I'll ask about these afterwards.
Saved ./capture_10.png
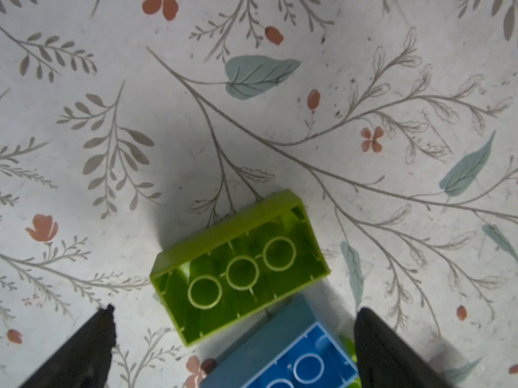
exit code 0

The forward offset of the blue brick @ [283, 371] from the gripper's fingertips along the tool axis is 9 mm.
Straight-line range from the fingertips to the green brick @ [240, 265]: 24 mm.
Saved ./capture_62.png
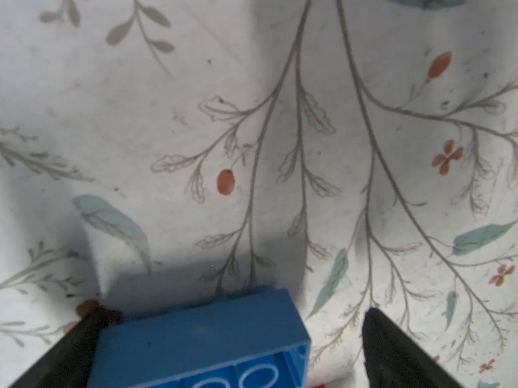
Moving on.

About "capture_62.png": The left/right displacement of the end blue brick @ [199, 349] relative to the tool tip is 9 mm to the left.
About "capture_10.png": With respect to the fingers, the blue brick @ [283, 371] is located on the right.
